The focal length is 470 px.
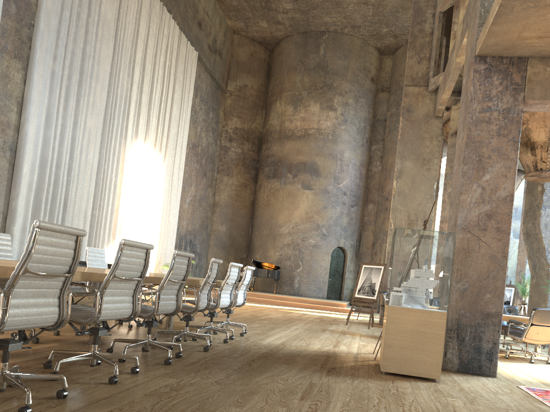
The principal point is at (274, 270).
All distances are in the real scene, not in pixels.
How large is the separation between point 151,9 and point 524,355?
12976 mm

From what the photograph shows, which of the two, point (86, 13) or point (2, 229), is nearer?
point (2, 229)

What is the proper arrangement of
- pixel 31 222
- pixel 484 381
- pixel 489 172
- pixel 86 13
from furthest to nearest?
pixel 86 13 > pixel 31 222 > pixel 489 172 > pixel 484 381

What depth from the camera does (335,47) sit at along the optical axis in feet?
65.1

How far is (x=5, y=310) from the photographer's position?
94.3 inches

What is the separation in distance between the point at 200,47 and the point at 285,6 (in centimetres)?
387

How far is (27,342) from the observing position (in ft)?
9.25

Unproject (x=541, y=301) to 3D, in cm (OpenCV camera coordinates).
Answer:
(663, 78, 1176)

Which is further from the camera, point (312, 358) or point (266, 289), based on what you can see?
point (266, 289)

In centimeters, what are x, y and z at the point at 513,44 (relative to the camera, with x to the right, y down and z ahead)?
(274, -259, 541)

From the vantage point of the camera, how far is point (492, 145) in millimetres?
5681

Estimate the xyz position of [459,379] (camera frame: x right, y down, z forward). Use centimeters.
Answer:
(201, 120, 515)

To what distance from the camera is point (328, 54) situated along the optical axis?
65.1 feet

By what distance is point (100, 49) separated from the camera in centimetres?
1129

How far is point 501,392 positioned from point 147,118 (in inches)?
488

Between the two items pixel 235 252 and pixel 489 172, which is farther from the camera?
pixel 235 252

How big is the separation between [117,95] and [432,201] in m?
8.66

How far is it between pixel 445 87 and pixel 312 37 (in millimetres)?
10986

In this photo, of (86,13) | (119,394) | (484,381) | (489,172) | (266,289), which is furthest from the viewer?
(266,289)

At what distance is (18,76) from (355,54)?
14.8 meters

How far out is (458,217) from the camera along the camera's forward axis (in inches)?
225

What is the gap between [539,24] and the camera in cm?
499

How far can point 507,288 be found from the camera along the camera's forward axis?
14.4 meters
